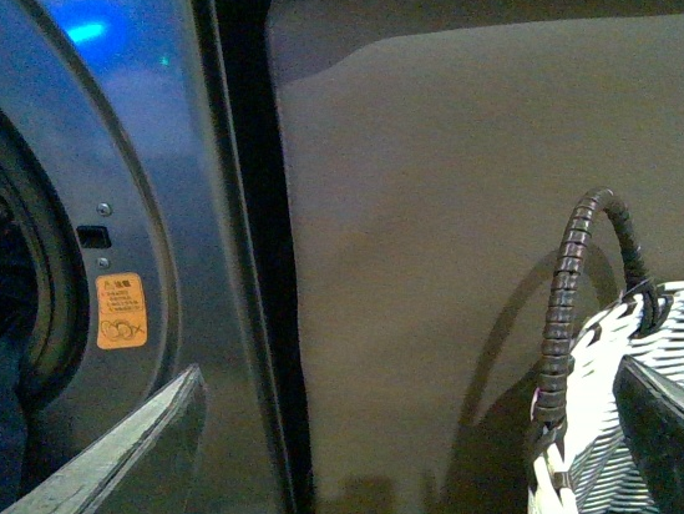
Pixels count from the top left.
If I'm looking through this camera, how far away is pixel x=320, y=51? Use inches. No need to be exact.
11

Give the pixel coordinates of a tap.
not in the image

